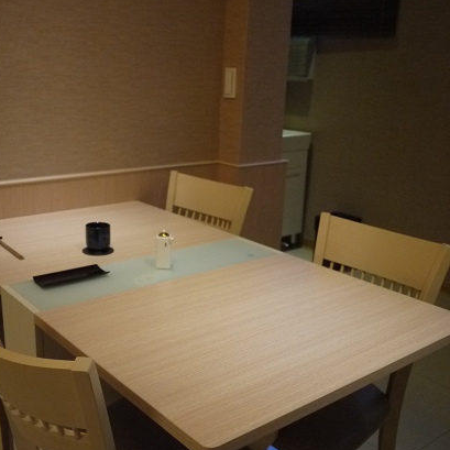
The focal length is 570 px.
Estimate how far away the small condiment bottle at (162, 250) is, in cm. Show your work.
Edge pixels: (164, 230), (163, 269)
True span ≈ 10.7 cm
Apparent span = √((164 − 163)² + (269 − 230)²) = 39 px
Distance = focal length × true span ÷ apparent span = 570 × 10.7 ÷ 39 = 156.4 cm
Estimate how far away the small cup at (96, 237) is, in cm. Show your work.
Edge pixels: (97, 221), (97, 253)
True span ≈ 9.2 cm
Apparent span = 253 − 221 = 32 px
Distance = focal length × true span ÷ apparent span = 570 × 9.2 ÷ 32 = 163.9 cm
